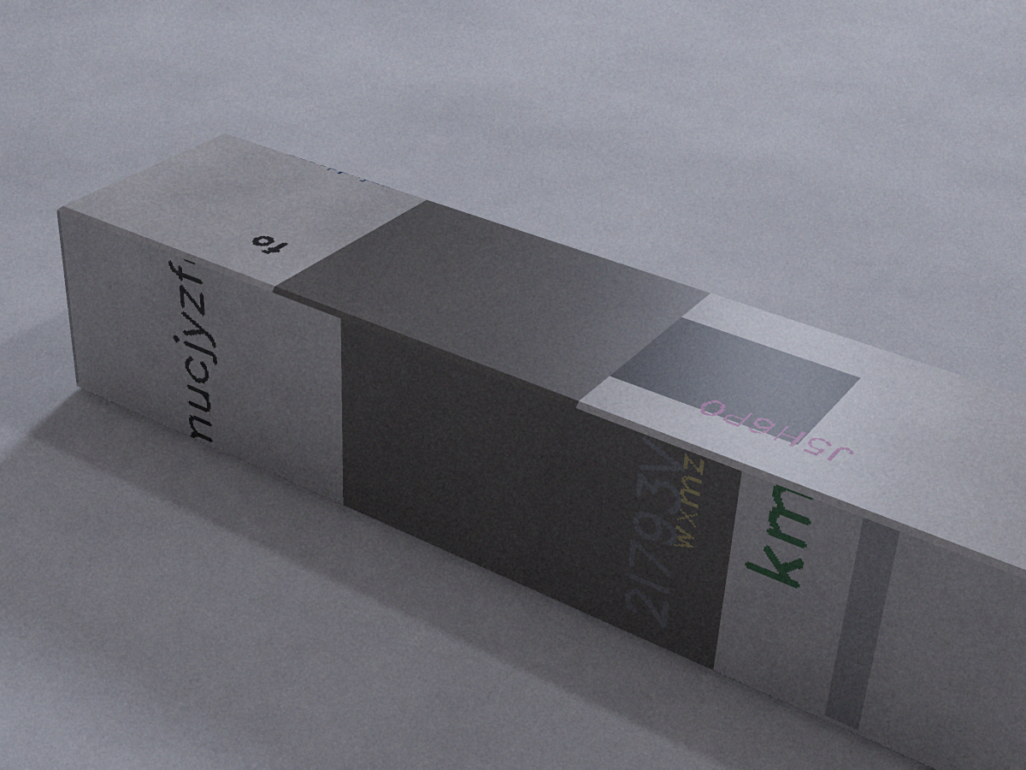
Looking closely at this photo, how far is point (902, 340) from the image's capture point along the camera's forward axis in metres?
0.33

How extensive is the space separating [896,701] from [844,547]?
2.5 centimetres

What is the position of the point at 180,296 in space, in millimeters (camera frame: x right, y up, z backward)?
(-57, 15, -274)

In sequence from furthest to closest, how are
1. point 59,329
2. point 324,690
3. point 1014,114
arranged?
point 1014,114 > point 59,329 > point 324,690

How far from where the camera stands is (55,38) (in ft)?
1.51

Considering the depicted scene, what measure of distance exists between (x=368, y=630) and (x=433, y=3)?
300 millimetres

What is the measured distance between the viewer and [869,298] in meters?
0.35

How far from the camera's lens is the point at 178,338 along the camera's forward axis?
0.28 meters

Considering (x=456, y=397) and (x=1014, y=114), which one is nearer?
(x=456, y=397)

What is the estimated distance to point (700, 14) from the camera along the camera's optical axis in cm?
50.6

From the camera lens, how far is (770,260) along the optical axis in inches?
14.23

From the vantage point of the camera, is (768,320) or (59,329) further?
(59,329)

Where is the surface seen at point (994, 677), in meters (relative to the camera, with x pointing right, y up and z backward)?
(0.064, -0.039, -0.214)

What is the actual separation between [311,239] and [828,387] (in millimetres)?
92

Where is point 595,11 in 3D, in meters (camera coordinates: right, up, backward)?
(0.026, 0.117, -0.503)

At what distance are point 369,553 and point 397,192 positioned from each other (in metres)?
0.07

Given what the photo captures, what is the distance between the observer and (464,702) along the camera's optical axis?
235 millimetres

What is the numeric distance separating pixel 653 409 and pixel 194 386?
0.297 feet

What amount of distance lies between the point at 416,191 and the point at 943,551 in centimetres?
20.3

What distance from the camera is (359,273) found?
0.27 m

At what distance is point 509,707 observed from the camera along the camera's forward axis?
234 mm

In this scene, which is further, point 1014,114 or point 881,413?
point 1014,114

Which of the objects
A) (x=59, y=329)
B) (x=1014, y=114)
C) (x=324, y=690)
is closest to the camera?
(x=324, y=690)
